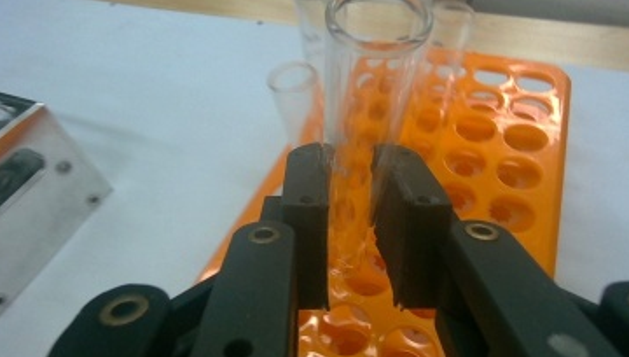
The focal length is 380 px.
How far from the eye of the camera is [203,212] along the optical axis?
0.234 meters

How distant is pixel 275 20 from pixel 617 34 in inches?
12.84

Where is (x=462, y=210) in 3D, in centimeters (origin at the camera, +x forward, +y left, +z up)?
(15.7, -6.2, -1.3)

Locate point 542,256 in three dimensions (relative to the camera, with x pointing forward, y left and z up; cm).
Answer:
(13.9, -8.5, -2.9)

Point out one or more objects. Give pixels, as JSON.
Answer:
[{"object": "glass tube", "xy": [373, 93]}]

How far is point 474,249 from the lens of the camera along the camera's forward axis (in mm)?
68

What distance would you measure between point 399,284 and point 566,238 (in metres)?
0.161

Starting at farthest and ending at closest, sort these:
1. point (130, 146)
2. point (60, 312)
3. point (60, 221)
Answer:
point (130, 146), point (60, 221), point (60, 312)

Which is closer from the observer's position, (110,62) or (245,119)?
(245,119)

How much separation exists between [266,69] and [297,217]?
10.53 inches

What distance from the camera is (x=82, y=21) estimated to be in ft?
1.382

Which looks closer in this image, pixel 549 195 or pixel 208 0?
pixel 549 195

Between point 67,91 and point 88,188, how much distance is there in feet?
0.492

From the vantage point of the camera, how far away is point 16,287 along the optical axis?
0.688 ft

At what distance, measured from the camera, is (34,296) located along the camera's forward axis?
21.0cm

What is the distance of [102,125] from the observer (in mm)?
301

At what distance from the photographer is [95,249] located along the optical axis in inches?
8.89

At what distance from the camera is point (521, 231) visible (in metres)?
0.146
